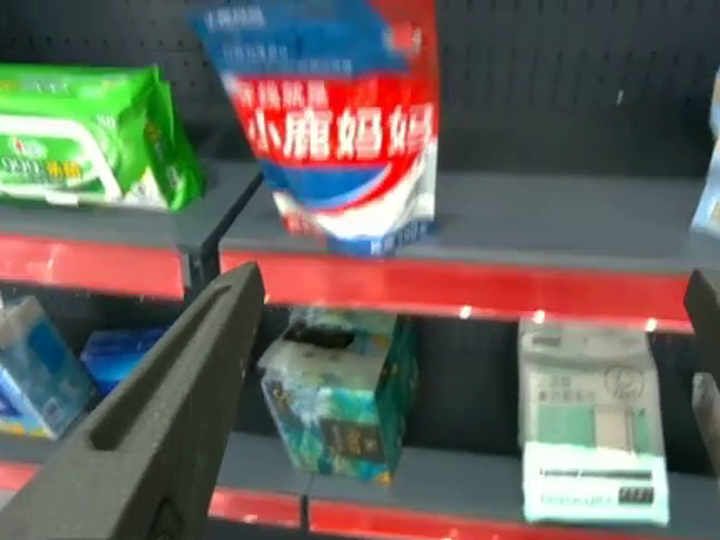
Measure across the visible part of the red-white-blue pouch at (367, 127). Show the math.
Actual size ≈ 13.8 cm
Edges: (244, 127), (438, 127)
Size in pixels = 438 − 244 = 194 px
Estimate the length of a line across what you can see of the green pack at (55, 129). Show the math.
Actual size ≈ 11.3 cm
Edges: (54, 203), (57, 68)
Size in pixels = √((57 − 54)² + (203 − 68)²) = 135 px
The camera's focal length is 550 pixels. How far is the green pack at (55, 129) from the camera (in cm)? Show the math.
Depth = focal length × actual size ÷ size in pixels = 550 × 11.3 ÷ 135 = 46.0 cm
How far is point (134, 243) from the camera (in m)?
0.453
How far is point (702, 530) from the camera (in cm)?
67.3
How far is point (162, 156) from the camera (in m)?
0.462
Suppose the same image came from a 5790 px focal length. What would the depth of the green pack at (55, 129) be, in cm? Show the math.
Depth = focal length × actual size ÷ size in pixels = 5790 × 11.3 ÷ 135 = 484.6 cm
